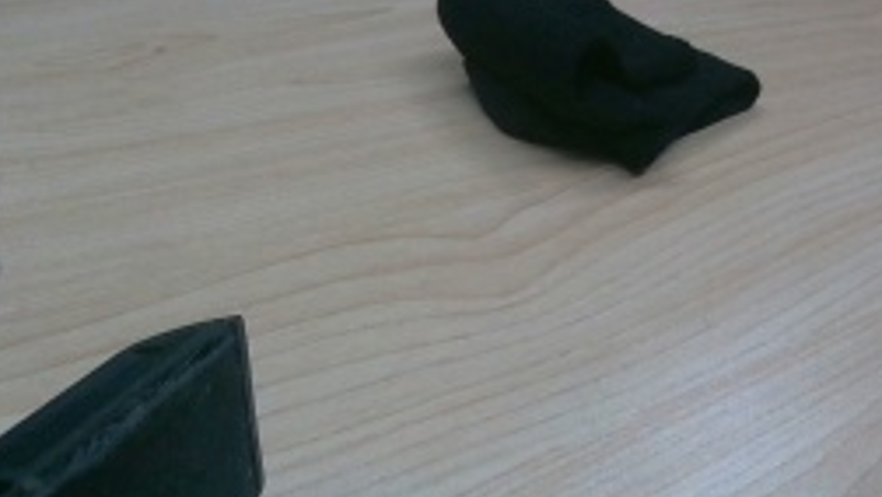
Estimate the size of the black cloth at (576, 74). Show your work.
Actual span ~ 9.5 cm
Endpoints: (439, 0), (685, 134)
Span in the image = sqrt((685 - 439)**2 + (134 - 0)**2) = 280 px
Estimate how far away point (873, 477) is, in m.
0.160
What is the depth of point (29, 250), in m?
0.197
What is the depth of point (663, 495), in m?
0.154
